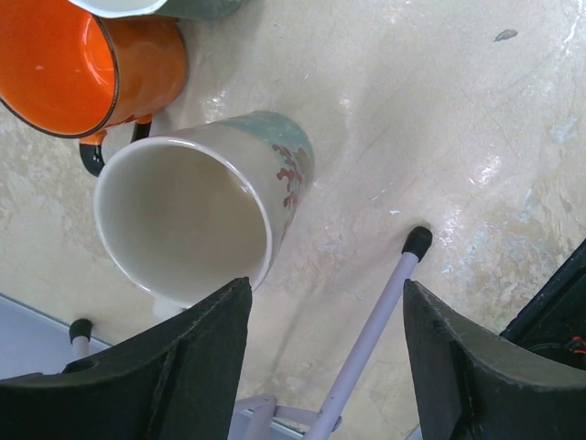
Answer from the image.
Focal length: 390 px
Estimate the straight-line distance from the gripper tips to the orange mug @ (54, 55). 26.3 cm.
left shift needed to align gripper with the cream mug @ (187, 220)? Yes.
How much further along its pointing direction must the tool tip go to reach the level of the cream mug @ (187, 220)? 8.3 cm.
